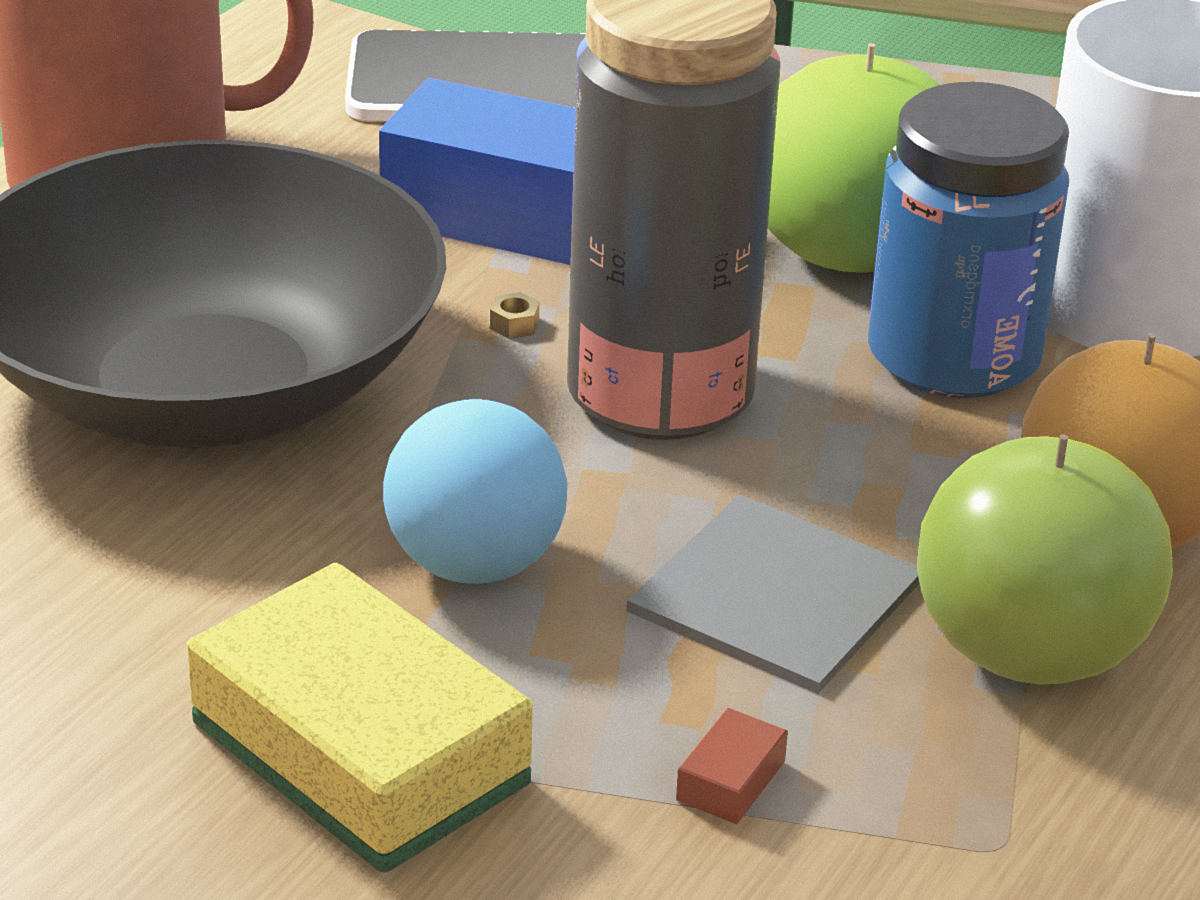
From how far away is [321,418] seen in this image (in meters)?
0.903

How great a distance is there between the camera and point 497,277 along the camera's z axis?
98.1 cm

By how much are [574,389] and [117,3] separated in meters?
0.220

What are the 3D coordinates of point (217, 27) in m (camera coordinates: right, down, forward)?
(-0.143, -0.158, 0.999)

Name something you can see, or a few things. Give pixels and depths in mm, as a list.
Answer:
- nut (514, 315): 944 mm

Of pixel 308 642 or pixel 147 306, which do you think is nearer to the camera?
pixel 308 642

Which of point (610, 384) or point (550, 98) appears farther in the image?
point (550, 98)

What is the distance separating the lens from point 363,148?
105.7 cm

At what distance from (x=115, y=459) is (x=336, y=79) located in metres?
0.277

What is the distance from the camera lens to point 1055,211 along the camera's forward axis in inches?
35.01

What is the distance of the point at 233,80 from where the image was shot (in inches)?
43.31

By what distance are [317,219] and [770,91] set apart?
197 millimetres

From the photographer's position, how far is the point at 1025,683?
802 mm

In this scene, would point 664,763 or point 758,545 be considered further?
point 758,545

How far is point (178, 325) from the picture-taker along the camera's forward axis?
940 millimetres

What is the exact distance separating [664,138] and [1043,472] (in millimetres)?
159

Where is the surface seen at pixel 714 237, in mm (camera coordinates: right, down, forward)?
(36, -68, 850)

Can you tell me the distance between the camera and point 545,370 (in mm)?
931
